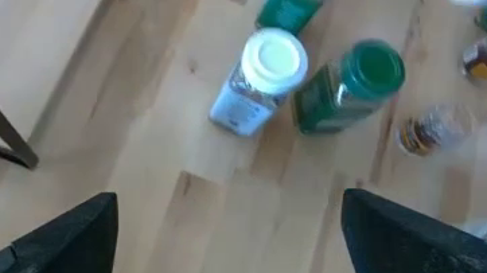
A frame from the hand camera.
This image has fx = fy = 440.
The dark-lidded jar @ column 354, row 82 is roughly 5 centimetres across.
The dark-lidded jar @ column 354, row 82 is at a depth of 31 centimetres.
